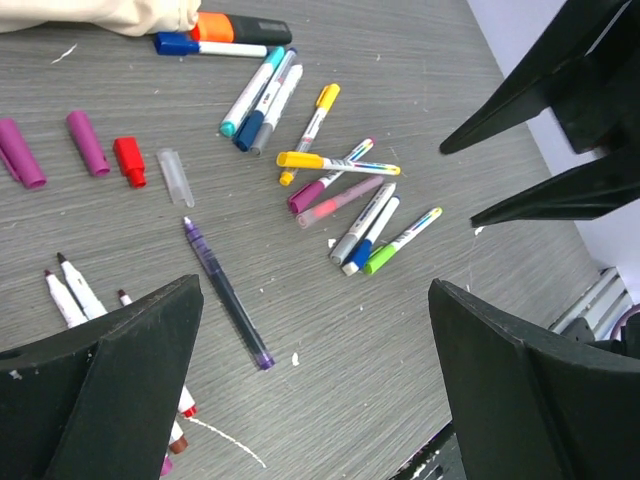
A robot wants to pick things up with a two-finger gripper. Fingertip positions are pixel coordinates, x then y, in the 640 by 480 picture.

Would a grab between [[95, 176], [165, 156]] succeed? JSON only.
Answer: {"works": false, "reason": "blocked"}

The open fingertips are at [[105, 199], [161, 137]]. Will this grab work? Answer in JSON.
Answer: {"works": false, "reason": "blocked"}

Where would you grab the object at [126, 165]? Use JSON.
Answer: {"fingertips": [[105, 119], [156, 213]]}

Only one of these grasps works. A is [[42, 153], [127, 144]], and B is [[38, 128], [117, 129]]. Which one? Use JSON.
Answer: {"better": "B", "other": "blocked"}

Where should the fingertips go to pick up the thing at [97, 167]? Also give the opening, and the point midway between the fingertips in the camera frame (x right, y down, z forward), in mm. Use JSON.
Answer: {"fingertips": [[52, 99], [112, 200]], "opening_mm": 76, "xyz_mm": [-154, -59, 251]}

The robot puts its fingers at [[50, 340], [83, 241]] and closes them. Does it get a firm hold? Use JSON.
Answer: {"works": false, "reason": "slips"}

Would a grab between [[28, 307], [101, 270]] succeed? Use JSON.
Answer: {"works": true}

